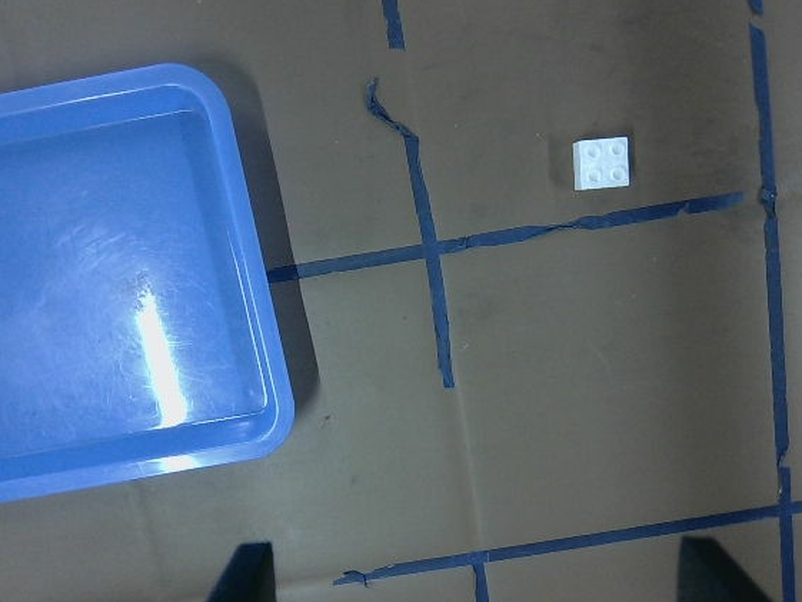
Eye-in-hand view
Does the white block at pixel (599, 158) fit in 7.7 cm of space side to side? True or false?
true
